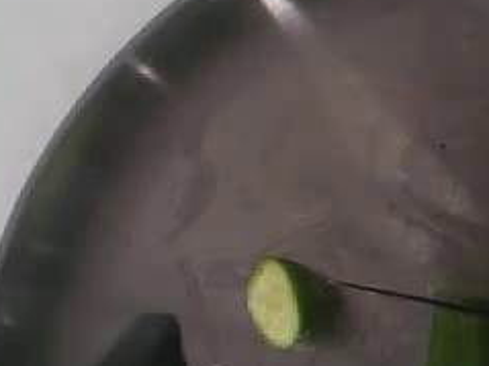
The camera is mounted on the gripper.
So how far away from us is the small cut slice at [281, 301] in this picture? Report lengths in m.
0.25 meters
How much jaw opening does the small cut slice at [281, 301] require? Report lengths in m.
0.02 meters
